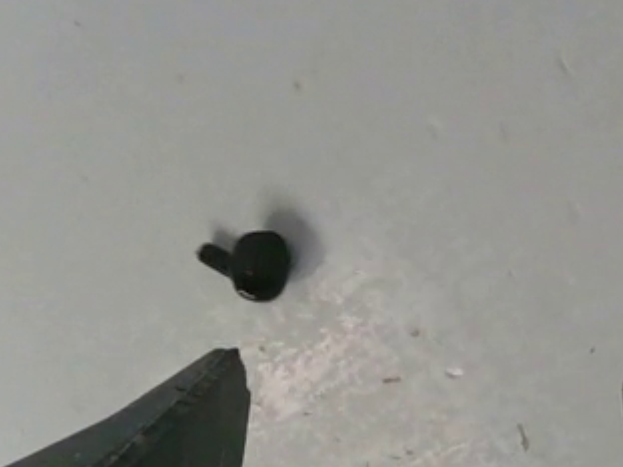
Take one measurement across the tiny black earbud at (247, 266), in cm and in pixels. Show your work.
True size: about 1.6 cm
Opposite edges: (240, 239), (257, 301)
Size in pixels = sqrt((257 - 240)^2 + (301 - 239)^2) = 64 px
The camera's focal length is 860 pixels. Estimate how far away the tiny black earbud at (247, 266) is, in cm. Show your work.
Depth = focal length * true size / size in pixels = 860 * 1.6 / 64 = 21.5 cm
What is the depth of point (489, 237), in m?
0.19
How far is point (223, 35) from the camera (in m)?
0.21
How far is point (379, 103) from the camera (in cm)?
19.4
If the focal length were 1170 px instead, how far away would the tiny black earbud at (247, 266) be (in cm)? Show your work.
Depth = focal length * true size / size in pixels = 1170 * 1.6 / 64 = 29.2 cm
